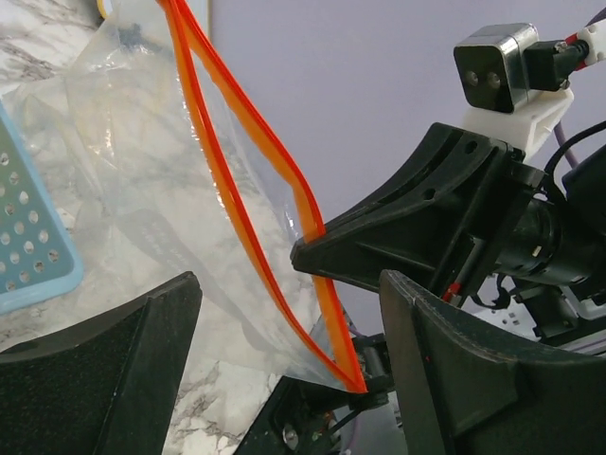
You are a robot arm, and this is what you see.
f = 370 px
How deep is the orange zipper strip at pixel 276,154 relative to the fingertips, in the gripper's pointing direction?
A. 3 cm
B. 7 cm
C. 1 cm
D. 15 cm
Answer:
B.
